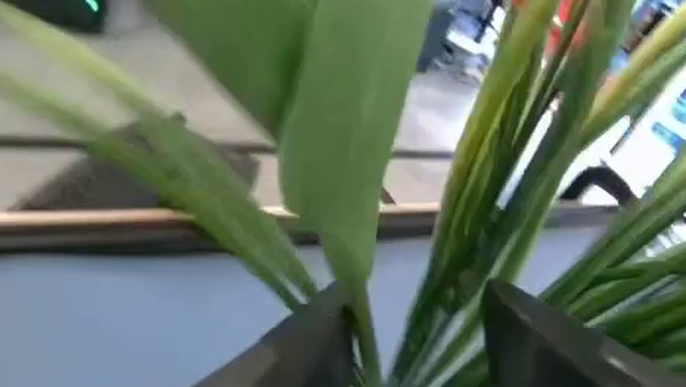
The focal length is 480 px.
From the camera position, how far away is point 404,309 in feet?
1.201

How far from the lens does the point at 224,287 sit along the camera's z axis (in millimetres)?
319

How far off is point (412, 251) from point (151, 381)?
0.806 feet

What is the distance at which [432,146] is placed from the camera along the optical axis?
9.151ft

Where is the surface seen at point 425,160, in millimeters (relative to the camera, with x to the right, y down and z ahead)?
(458, -181, 2622)

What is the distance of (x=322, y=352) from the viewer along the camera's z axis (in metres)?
0.072

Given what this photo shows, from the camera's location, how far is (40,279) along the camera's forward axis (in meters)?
0.274

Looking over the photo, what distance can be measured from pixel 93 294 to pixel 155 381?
6.6cm

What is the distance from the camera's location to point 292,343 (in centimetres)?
7.3

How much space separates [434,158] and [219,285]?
245.0 cm

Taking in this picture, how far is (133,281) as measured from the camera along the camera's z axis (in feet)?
0.969

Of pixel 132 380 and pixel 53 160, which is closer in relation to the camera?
pixel 132 380

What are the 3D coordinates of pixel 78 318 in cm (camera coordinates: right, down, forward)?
(-14.3, 6.8, 26.4)

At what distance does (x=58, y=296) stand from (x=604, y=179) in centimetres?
69.6

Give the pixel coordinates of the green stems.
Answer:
(368, 349)

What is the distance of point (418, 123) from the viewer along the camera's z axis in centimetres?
299.9

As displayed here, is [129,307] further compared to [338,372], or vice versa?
[129,307]

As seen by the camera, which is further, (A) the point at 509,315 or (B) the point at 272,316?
(B) the point at 272,316
